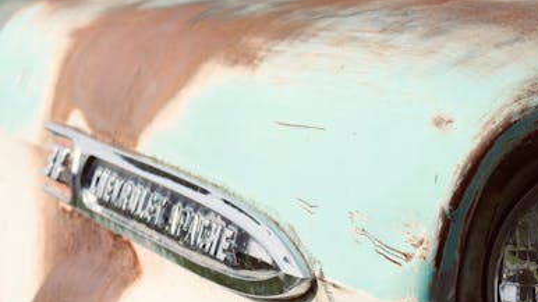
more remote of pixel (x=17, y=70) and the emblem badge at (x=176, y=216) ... pixel (x=17, y=70)
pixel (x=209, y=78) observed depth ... 1.62m
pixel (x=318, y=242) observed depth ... 1.43m
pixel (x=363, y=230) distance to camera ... 1.39m
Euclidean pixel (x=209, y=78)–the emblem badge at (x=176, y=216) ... 0.12m
